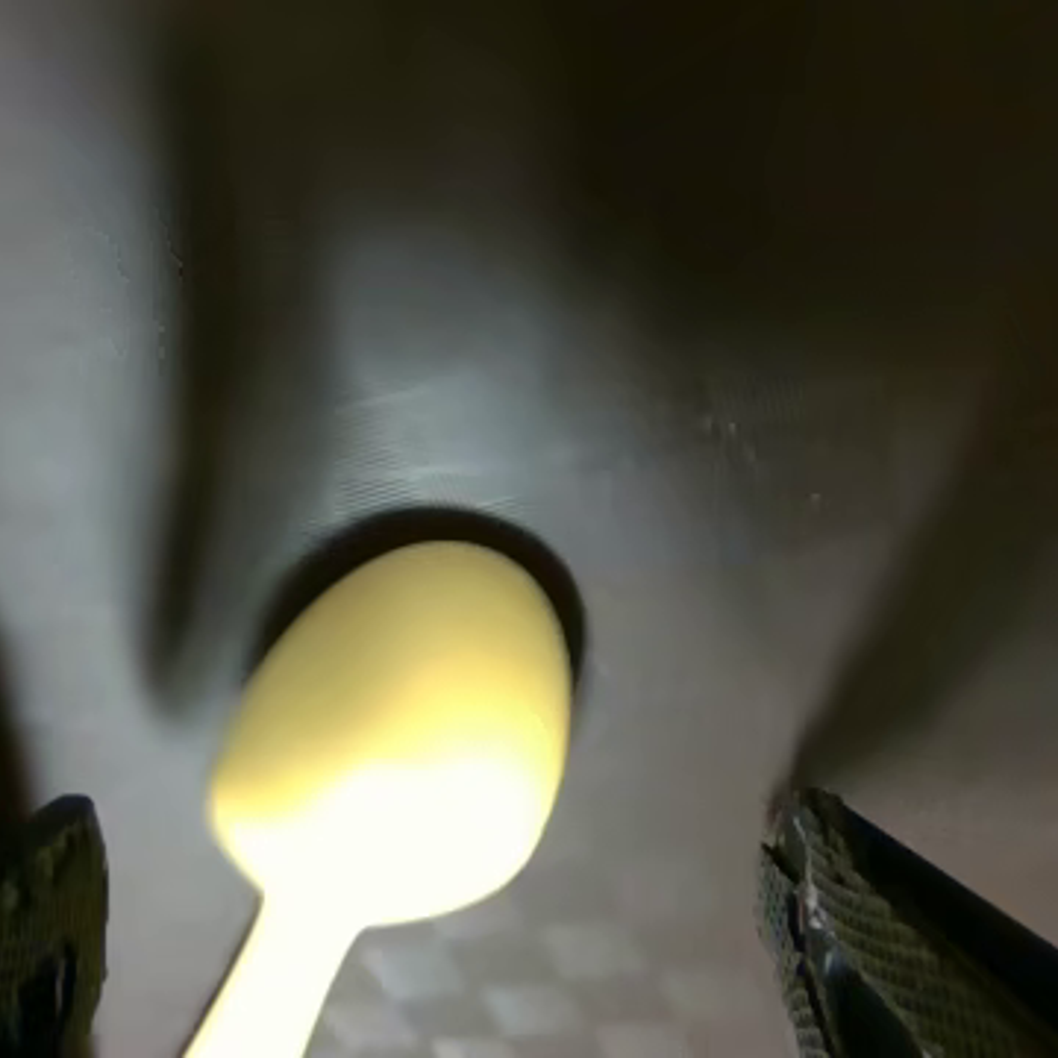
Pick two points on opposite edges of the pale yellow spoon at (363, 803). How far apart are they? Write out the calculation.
True size: about 3.1 cm
Opposite edges: (213, 791), (544, 818)
Size in the image = sqrt((544 - 213)^2 + (818 - 791)^2) = 332 px
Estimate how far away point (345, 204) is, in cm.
7.1
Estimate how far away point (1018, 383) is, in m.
0.073
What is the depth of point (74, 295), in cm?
7.8
